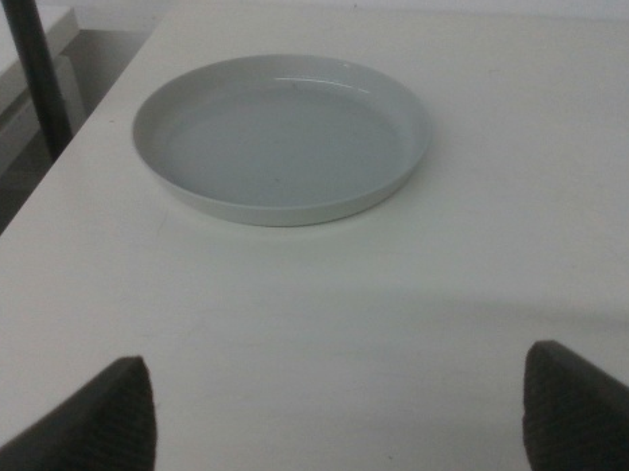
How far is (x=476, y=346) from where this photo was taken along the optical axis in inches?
10.51

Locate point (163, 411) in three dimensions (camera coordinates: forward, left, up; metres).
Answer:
(0.246, 0.060, -0.070)

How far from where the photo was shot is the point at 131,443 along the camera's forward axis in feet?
0.342

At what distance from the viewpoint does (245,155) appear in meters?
0.387

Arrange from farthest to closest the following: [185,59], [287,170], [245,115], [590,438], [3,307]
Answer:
[185,59], [245,115], [287,170], [3,307], [590,438]

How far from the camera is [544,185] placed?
1.181 ft

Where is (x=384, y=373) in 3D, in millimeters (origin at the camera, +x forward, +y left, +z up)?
(257, -30, -59)

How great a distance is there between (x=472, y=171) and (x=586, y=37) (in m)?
0.249

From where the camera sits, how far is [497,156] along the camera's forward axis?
385mm

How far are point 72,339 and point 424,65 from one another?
0.346 meters

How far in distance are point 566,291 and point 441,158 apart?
12.7cm

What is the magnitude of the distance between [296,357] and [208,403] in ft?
0.138

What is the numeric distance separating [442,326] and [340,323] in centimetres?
4.7

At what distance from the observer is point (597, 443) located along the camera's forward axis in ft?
0.297

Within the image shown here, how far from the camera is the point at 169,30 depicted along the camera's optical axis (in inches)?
21.72

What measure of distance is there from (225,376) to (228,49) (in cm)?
34.0

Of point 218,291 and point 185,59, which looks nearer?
point 218,291

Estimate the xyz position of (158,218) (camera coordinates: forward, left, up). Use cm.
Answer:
(34.2, 8.7, 0.9)

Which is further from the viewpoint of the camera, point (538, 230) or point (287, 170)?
point (287, 170)

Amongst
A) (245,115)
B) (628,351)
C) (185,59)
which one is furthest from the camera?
(185,59)

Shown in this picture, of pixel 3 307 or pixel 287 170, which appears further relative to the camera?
pixel 287 170

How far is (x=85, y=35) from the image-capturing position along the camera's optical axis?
25.13 inches

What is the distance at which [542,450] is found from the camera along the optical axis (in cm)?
11.0
